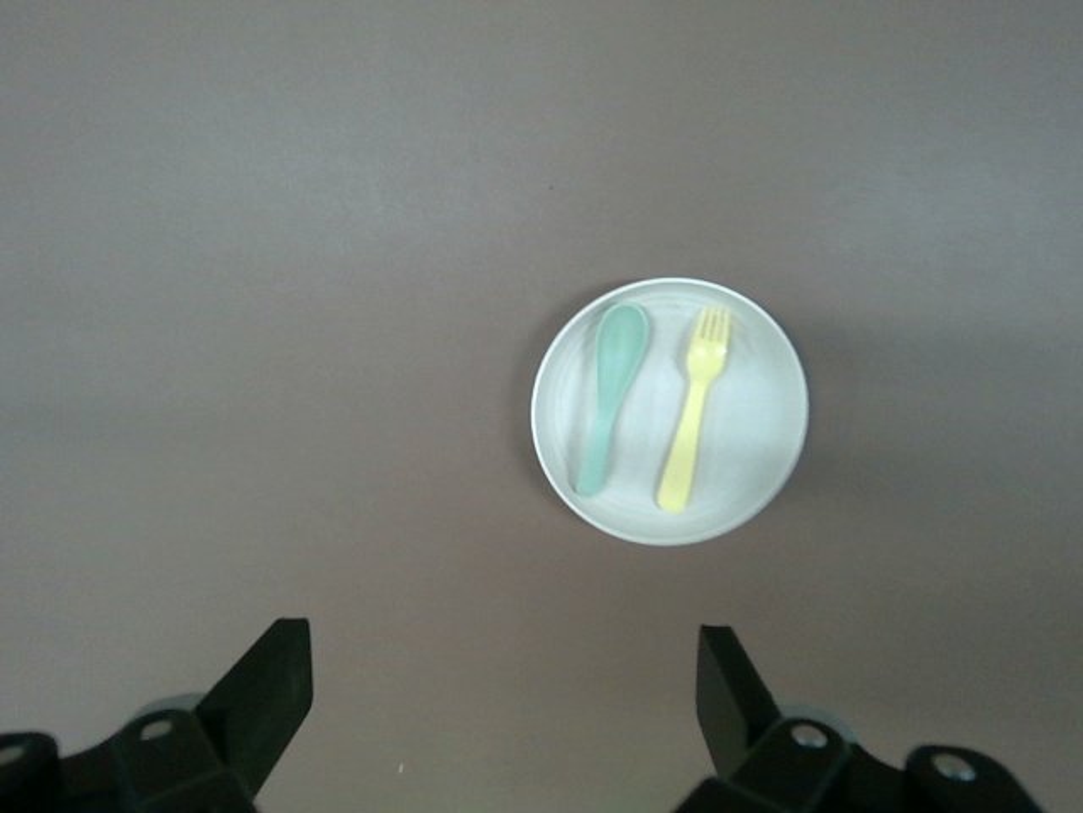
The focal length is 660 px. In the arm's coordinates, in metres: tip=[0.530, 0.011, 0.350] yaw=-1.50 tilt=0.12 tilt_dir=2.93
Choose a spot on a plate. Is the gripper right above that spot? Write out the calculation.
Plate: at (753, 492)
Spot straight below the gripper: (547, 407)
Gap right in the image: about 0.157 m
Gap up in the image: about -0.067 m
Image right, in the arm's axes = (cos(yaw), sin(yaw)) = (cos(-1.50), sin(-1.50)) = (0.071, -0.997)
Image up, in the arm's axes = (-sin(yaw), cos(yaw)) = (0.997, 0.071)
Move = gap right * image right + gap up * image up = 0.157 * (0.071, -0.997) + (-0.067) * (0.997, 0.071) = (-0.056, -0.161) m
Goal = tip + move = (0.530, 0.011) + (-0.056, -0.161) = (0.474, -0.150) m
Length of the move = sqrt((-0.056)^2 + (-0.161)^2) = 0.170 m
Lined up (within 0.02 m)? 0.170 >= 0.02, so no
